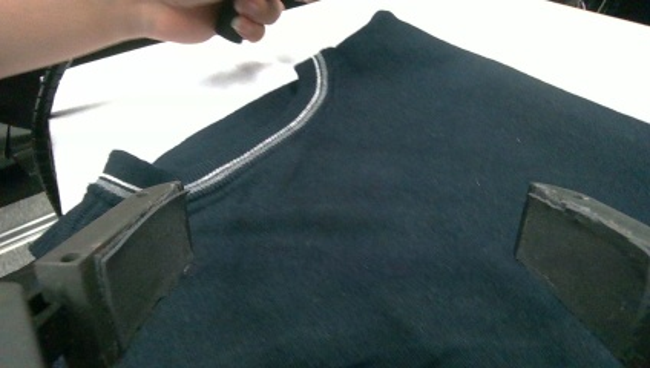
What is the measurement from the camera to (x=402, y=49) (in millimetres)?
266

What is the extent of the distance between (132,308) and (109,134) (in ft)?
0.759

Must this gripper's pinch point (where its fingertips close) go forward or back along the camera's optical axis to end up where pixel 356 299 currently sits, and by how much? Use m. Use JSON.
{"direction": "forward", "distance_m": 0.029}

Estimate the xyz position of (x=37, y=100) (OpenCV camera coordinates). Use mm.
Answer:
(-226, -66, 261)

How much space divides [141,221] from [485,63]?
0.825 ft

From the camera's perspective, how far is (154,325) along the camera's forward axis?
0.455ft

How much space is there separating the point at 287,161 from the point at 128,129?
14.1 cm

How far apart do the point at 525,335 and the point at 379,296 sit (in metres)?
0.057

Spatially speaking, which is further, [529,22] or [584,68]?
[529,22]

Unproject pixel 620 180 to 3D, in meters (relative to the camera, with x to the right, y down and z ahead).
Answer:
(0.157, -0.002, 0.176)

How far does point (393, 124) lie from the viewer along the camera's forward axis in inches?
8.89

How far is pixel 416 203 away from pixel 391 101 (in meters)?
0.096

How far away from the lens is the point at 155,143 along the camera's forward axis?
0.790 feet

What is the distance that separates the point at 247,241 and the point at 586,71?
311mm

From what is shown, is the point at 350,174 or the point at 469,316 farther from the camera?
the point at 350,174

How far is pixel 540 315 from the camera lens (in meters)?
0.134

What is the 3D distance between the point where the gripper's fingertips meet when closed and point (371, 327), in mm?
55

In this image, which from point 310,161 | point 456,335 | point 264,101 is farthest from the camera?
point 264,101

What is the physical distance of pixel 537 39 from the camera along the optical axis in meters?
0.326

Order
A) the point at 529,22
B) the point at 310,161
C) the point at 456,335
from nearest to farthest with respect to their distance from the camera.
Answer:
the point at 456,335, the point at 310,161, the point at 529,22

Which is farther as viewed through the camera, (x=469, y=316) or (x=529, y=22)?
(x=529, y=22)

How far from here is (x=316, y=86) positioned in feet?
0.840

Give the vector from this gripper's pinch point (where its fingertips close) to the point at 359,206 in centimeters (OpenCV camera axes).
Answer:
(1.0, 0.5, 6.5)

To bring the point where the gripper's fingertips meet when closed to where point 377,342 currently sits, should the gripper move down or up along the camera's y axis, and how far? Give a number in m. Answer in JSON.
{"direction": "down", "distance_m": 0.054}

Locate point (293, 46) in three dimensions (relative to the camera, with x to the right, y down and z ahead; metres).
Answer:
(-0.031, -0.138, 0.336)

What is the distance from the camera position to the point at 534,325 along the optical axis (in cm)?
13.1

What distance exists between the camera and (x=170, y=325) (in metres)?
0.138
